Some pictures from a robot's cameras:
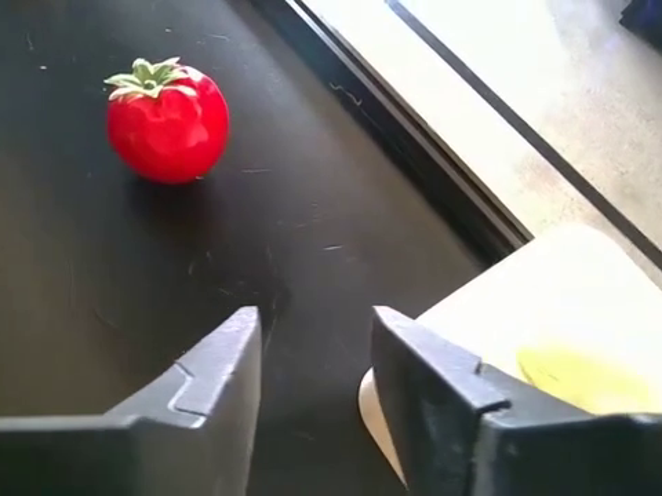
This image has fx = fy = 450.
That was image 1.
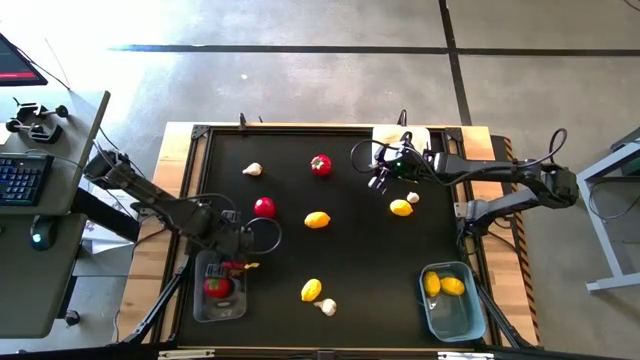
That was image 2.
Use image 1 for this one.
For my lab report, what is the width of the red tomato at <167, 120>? 65mm or so.
